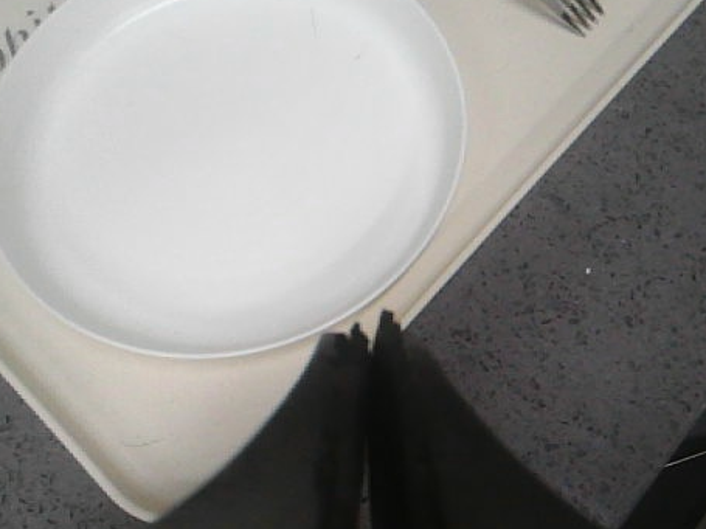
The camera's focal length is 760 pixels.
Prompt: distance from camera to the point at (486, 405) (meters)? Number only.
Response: 0.263

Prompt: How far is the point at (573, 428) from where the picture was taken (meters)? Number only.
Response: 0.258

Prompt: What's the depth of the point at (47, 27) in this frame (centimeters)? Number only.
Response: 31.1

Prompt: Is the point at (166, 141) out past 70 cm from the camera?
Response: no

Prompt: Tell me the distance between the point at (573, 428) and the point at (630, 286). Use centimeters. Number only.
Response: 5.7

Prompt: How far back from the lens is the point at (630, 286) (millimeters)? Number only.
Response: 275

